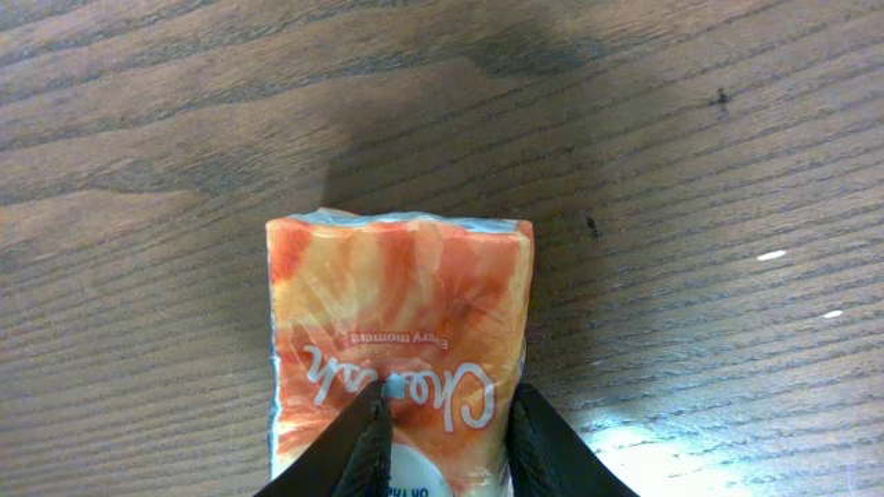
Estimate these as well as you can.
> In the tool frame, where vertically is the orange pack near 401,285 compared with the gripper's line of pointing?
Looks like 1.1 inches up.
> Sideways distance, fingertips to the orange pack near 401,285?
From here, 0.3 inches left.
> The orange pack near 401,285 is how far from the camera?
It's roughly 3.4 inches from the lens.
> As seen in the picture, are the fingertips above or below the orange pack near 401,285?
In the picture, the fingertips are below the orange pack near 401,285.
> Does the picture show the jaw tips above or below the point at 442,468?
The jaw tips appear above the point at 442,468 in the picture.
